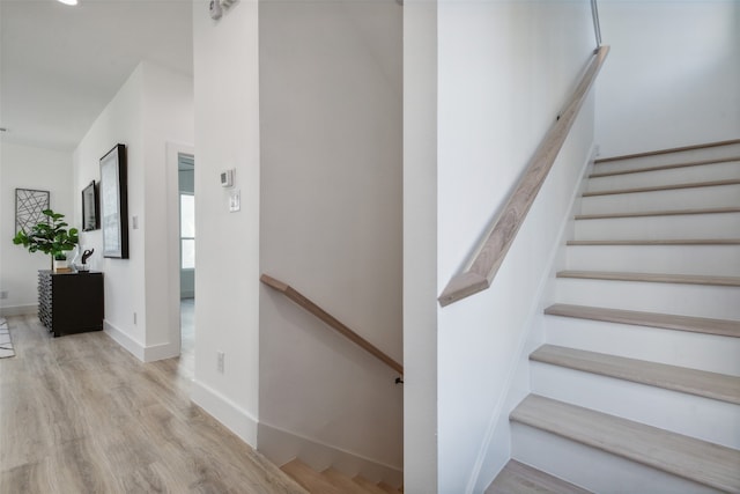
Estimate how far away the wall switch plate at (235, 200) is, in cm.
189.6
